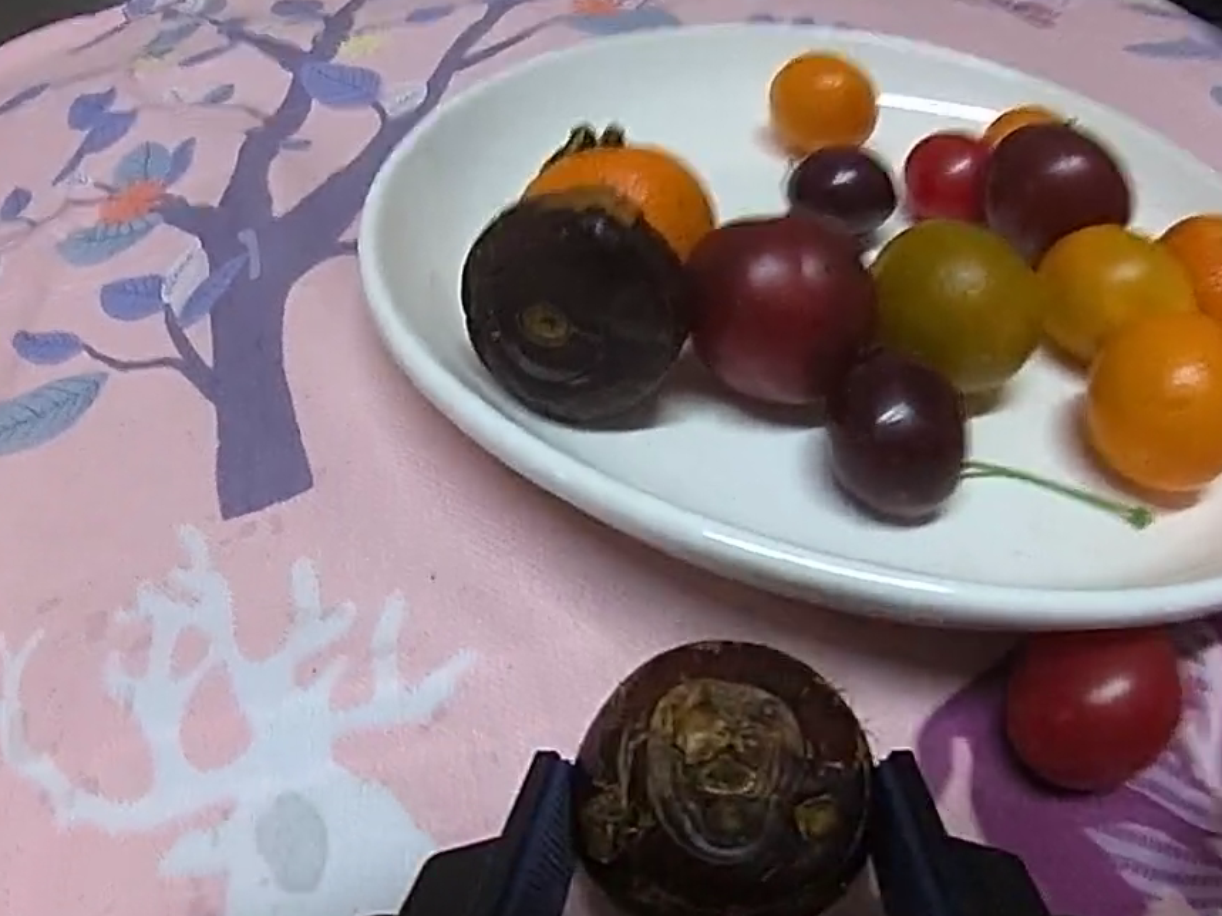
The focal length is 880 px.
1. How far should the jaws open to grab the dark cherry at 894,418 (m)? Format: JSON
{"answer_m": 0.026}
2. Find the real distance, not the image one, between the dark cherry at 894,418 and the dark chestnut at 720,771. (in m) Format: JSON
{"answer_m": 0.073}
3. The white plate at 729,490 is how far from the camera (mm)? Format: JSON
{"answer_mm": 164}
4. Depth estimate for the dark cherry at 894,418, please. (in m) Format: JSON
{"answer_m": 0.149}
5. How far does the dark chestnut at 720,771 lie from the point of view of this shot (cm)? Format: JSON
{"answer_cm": 10.7}
